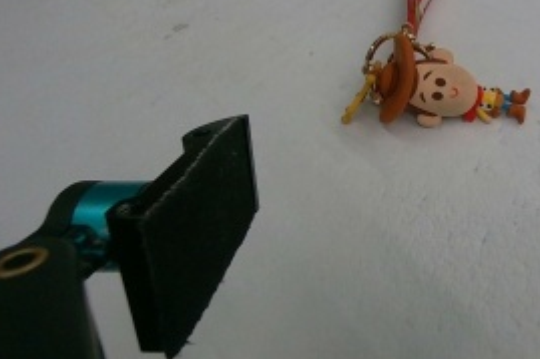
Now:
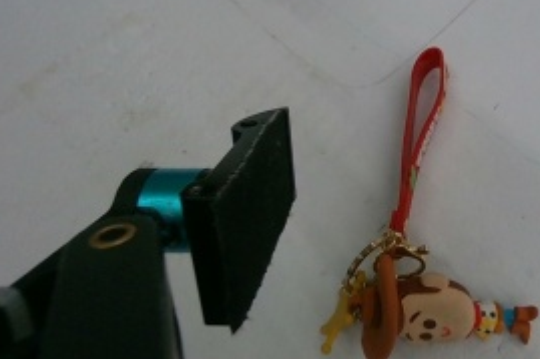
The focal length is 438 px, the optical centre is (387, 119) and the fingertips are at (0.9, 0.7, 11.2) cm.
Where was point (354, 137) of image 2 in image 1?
[364, 6]
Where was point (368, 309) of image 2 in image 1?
[386, 79]
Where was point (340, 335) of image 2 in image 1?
[359, 110]
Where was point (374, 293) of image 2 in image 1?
[393, 65]
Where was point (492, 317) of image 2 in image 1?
[492, 91]
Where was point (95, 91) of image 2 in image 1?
out of view
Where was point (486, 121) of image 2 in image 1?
out of view
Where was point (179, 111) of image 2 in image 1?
out of view
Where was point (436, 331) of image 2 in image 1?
[446, 91]
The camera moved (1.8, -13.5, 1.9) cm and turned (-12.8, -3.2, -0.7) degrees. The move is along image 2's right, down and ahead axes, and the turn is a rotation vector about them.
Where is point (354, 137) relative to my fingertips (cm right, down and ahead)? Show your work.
Match in image 1: (364, 6)
Lens distortion: small
Corrected for the turn = (364, 6) rotated by (12.8, 3.2, 0.7) degrees = (390, -107)
Disparity in y = -107 − 137 = -244 px
Pixels from centre = -107 − 119 = -226 px
Depth = (focal length × move down − pixels from centre × move ahead) / disparity = (438 × (-13.5) − (-226) × 1.9) / (-244) = (-5913 − (-429.4)) / (-244) = -5483.6 / (-244) = 22.5 cm
Right of the camera = (x − centre x) × depth / focal length = (354 − 387) × 22.5 / 438 = -1.7 cm
Down from the camera = (y − centre y) × depth / focal length = (137 − 119) × 22.5 / 438 = 0.9 cm
Offset = (right, down, depth) − fingertips = (-1.7, 0.9, 22.5) − (0.9, 0.7, 11.2) = (-2.6, 0.2, 11.3) cm
Would the fingertips close on that exact spot? no
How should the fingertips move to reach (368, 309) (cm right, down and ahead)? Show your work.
Match in image 1: (386, 79)
Lens distortion: small
Corrected for the turn = (386, 79) rotated by (12.8, 3.2, 0.7) degrees = (412, -23)
Disparity in y = -23 − 309 = -332 px
Pixels from centre = -23 − 119 = -142 px
Depth = (focal length × move down − pixels from centre × move ahead) / disparity = (438 × (-13.5) − (-142) × 1.9) / (-332) = (-5913 − (-269.8)) / (-332) = -5643.2 / (-332) = 17.0 cm
Right of the camera = (x − centre x) × depth / focal length = (368 − 387) × 17.0 / 438 = -0.7 cm
Down from the camera = (y − centre y) × depth / focal length = (309 − 119) × 17.0 / 438 = 7.4 cm
Offset = (right, down, depth) − fingertips = (-0.7, 7.4, 17.0) − (0.9, 0.7, 11.2) = (-1.6, 6.7, 5.8) cm
Would the fingertips close on that exact spot? no
